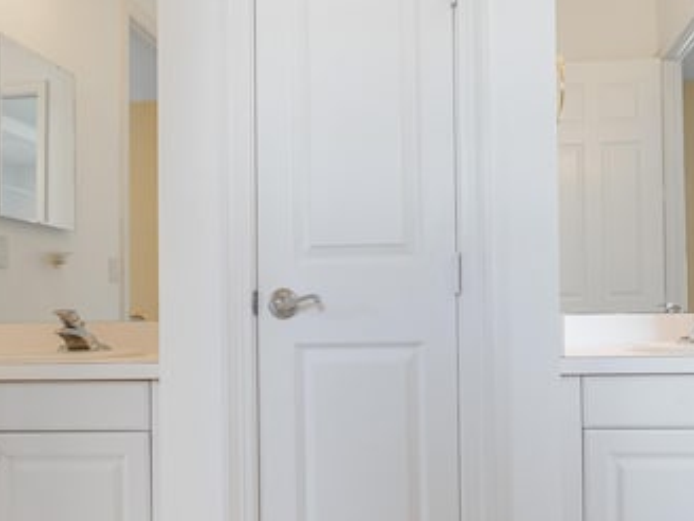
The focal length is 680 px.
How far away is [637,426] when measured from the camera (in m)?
1.47

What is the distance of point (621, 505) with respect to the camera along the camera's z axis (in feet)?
4.81

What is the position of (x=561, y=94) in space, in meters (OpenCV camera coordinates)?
(0.65, -0.49, 2.02)

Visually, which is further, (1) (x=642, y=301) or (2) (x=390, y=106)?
(1) (x=642, y=301)

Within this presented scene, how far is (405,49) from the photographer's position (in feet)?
5.10

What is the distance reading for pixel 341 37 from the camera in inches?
62.4

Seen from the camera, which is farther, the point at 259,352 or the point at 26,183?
the point at 26,183

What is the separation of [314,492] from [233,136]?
81 centimetres

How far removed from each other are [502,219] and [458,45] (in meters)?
0.40

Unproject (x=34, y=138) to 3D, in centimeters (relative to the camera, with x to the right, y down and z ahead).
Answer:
(-100, -39, 241)

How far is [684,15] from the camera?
6.58 feet

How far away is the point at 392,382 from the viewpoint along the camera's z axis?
150 cm

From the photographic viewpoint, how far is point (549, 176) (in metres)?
1.46

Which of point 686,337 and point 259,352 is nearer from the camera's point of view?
point 259,352

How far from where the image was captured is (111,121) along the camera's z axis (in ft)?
7.53

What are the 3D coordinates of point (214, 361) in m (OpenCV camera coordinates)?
(-0.29, 0.23, 1.56)

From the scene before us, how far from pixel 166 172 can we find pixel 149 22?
0.86 metres

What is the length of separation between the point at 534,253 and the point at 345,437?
58cm

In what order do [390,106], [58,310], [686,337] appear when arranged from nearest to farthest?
[390,106] → [686,337] → [58,310]

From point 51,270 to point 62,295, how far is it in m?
0.09

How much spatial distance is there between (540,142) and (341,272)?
1.71 feet

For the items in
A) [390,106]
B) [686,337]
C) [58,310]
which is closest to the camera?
[390,106]

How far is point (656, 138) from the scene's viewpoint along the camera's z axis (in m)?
1.97
